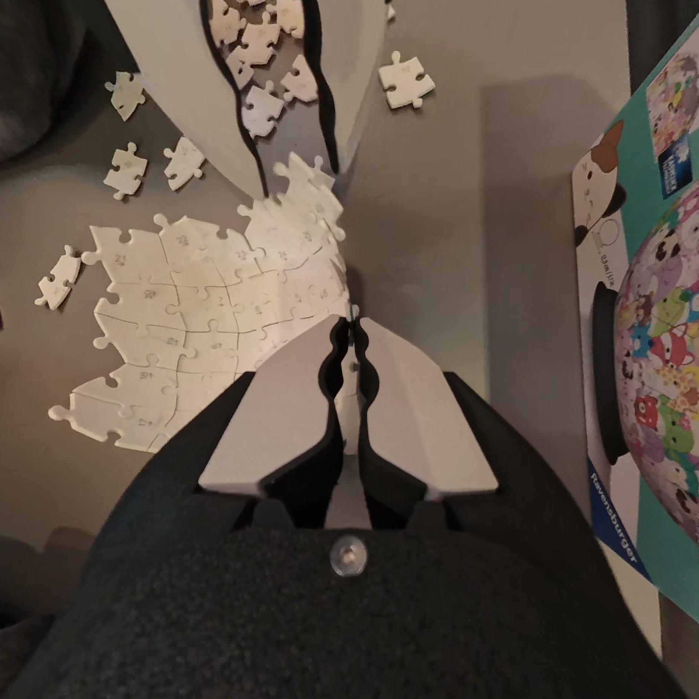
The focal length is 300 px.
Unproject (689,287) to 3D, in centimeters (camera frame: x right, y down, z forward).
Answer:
(11.1, -2.0, 9.7)

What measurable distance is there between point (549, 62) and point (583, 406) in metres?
0.20

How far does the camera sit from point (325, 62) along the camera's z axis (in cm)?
9.9

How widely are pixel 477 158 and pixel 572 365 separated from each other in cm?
13.0

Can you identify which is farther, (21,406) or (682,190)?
(21,406)

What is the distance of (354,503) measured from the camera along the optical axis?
0.17 m

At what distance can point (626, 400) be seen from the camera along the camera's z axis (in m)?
0.13

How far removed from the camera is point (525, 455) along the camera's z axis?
0.07 m

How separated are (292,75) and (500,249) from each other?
0.18m

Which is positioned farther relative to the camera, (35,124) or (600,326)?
(35,124)

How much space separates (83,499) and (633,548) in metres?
0.30

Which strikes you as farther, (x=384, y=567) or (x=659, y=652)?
(x=659, y=652)

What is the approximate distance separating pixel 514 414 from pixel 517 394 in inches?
0.41

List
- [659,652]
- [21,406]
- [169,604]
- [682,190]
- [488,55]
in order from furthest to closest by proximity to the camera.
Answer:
[21,406]
[488,55]
[659,652]
[682,190]
[169,604]

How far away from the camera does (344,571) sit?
0.170 ft

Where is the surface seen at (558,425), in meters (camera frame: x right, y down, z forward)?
(0.109, 0.040, 0.157)

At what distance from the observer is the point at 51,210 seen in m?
0.23

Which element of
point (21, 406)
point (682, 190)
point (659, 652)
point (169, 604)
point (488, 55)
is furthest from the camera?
point (21, 406)

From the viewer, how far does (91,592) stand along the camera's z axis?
4.9 cm

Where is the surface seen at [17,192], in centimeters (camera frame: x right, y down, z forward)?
(-25.3, -12.0, 23.3)

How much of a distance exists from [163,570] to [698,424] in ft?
0.48

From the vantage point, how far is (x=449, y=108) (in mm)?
182

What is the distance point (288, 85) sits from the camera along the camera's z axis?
0.656 ft
